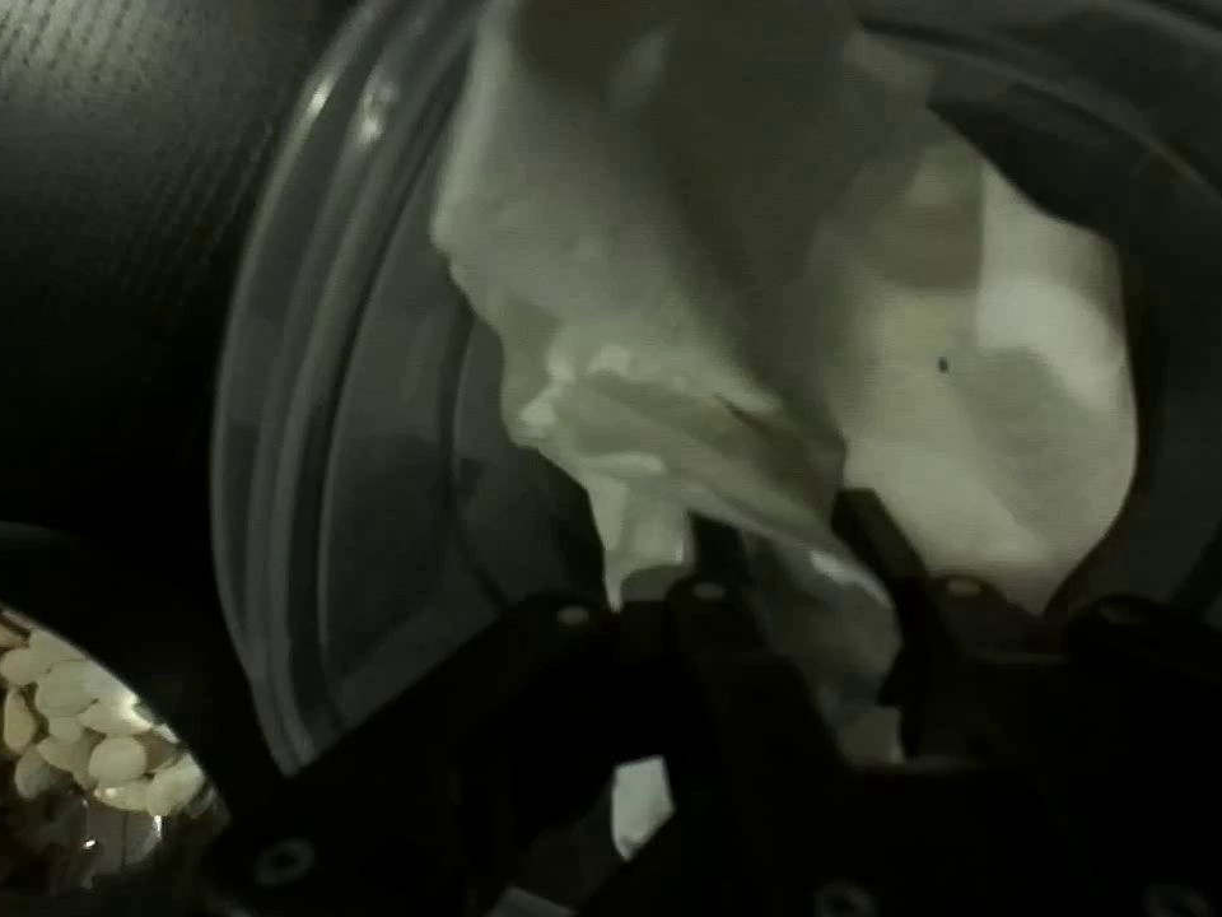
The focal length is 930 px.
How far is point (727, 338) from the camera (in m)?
0.15
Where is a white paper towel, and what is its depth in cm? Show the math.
Position in the image: (611, 242)
Opposite edges: (586, 489), (942, 122)
Span in pixels = √((942 - 586)² + (489 - 122)²) = 511 px
Physical span ≈ 8.7 cm
Distance = focal length × physical span / span in pixels = 930 × 8.7 / 511 = 15.8 cm
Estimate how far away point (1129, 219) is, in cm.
17.4
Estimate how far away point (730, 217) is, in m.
0.15
